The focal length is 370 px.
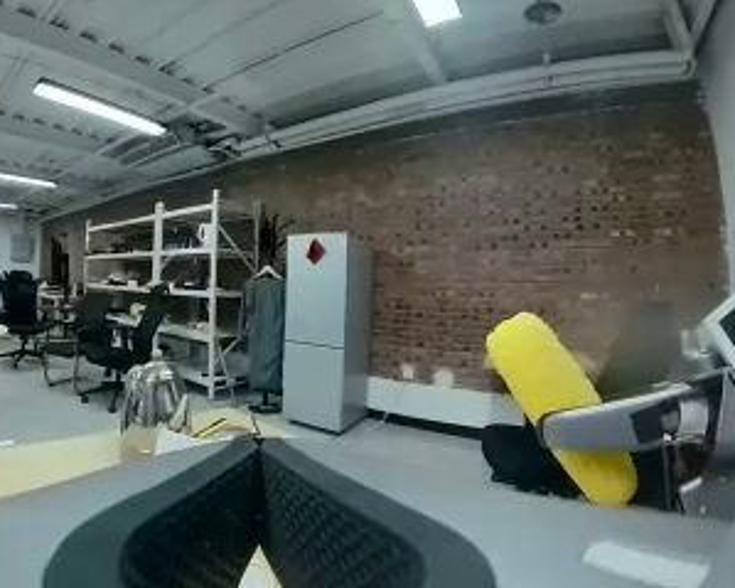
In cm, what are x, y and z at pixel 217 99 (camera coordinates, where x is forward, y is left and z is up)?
(287.9, 127.9, 177.9)

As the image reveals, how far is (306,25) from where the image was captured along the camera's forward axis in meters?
2.10

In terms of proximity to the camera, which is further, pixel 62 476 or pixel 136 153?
pixel 136 153

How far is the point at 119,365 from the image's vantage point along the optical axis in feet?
8.50

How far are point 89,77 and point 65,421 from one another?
2819 millimetres

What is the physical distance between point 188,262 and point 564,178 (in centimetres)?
371.8

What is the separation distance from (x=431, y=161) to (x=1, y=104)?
4098 millimetres

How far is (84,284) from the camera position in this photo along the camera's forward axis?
13.097 feet

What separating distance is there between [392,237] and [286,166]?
133.6cm

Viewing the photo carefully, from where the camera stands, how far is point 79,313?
9.002 ft

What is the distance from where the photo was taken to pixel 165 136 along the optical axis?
10.429 feet

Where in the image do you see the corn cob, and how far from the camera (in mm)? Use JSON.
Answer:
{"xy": [559, 407], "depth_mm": 258}

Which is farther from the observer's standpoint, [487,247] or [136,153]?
[136,153]

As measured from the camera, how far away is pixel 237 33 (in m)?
2.06

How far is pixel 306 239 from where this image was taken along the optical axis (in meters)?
2.74

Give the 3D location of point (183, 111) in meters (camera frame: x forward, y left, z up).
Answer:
(2.964, 1.683, 1.762)

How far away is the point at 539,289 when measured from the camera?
269.4 cm

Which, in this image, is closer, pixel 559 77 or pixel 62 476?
pixel 62 476
